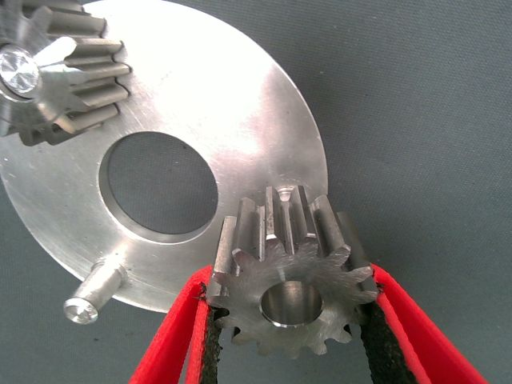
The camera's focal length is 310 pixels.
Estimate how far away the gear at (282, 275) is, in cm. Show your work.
Actual size ≈ 4.3 cm
Opposite edges: (239, 207), (324, 342)
Apparent size = √((324 − 239)² + (342 − 207)²) = 160 px
Distance = focal length × actual size ÷ apparent size = 310 × 4.3 ÷ 160 = 8.3 cm
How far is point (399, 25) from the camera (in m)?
0.099
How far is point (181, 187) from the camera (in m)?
0.130
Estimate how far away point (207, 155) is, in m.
0.116
